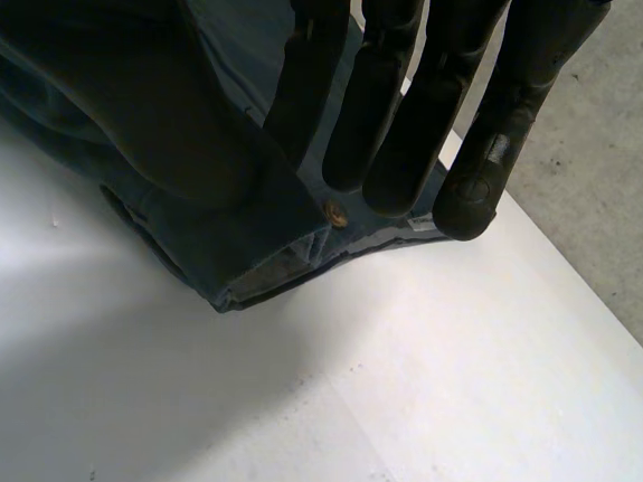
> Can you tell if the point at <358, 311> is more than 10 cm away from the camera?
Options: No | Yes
Yes
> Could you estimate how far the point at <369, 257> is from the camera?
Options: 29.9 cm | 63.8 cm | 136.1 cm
29.9 cm
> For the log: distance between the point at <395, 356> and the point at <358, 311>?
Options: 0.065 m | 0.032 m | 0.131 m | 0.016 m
0.032 m
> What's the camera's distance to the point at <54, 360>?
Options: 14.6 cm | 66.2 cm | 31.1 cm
14.6 cm
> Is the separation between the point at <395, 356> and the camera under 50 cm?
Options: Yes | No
Yes
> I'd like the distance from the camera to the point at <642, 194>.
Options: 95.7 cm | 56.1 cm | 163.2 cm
56.1 cm
